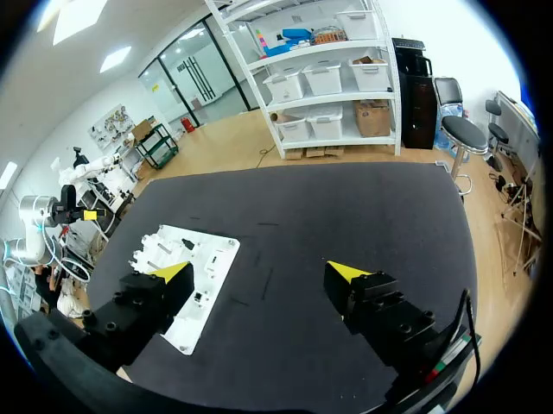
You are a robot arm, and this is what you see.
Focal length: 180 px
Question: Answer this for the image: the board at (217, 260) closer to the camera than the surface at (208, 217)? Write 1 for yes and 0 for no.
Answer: 1

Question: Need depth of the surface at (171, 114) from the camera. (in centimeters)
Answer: Estimated at 338.4 cm.

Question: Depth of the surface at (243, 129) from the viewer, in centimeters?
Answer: It's 250.3 cm away.

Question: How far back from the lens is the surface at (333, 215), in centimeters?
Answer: 32.4 cm, roughly.

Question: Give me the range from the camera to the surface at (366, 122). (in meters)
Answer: About 1.165 m from the camera.

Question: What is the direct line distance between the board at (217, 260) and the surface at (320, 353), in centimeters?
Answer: Best guess: 23.7 cm.

